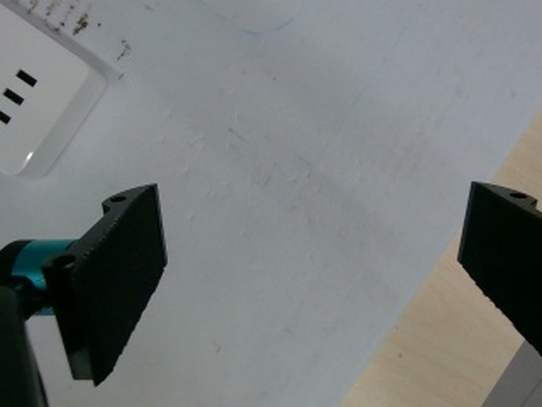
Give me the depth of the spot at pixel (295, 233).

The camera is 0.271 m from the spot at pixel (295, 233).

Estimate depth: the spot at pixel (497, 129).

About 0.279 m.

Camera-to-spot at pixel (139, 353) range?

I'd estimate 0.266 m.

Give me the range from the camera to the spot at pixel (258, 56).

Estimated at 0.264 m.

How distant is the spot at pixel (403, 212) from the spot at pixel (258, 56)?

I get 0.157 m.

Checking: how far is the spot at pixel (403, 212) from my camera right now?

Roughly 0.276 m.

